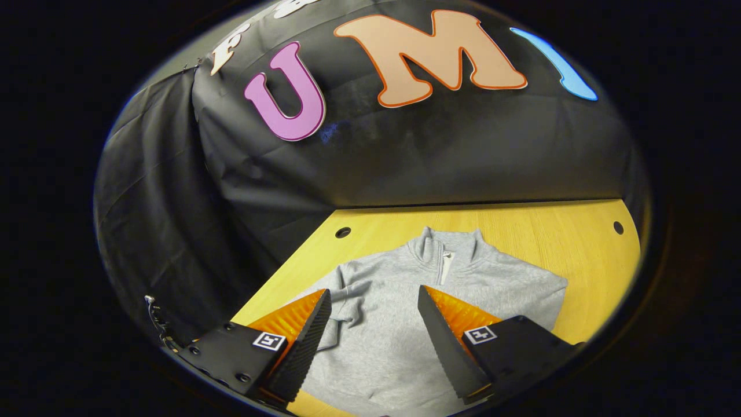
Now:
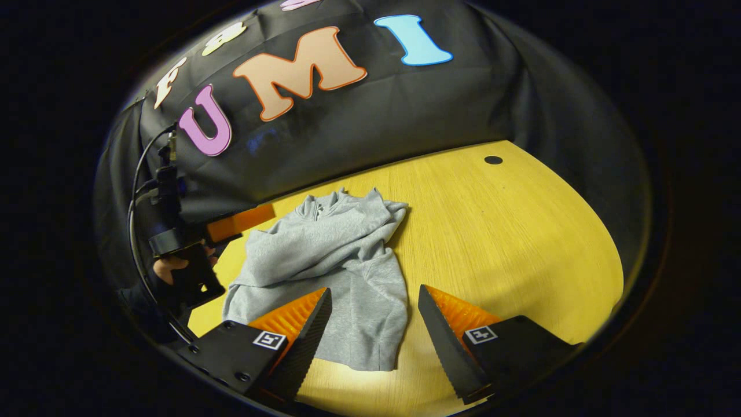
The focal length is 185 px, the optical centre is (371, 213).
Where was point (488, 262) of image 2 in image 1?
out of view
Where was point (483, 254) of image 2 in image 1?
out of view
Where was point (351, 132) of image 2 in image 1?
[501, 154]
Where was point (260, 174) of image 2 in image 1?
[355, 177]
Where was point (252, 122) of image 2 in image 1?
[360, 104]
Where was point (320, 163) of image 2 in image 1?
[448, 182]
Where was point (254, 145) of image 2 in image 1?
[356, 138]
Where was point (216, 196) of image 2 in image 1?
[284, 190]
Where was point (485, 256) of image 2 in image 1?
out of view
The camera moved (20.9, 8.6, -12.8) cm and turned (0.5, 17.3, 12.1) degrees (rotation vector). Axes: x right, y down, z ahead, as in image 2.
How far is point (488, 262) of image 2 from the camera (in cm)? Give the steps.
Match in image 1: out of view, so can't triangulate
Depth by eye ≈ 21.9 cm
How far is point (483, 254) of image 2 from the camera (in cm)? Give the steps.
Match in image 1: out of view, so can't triangulate
Depth by eye ≈ 23.2 cm
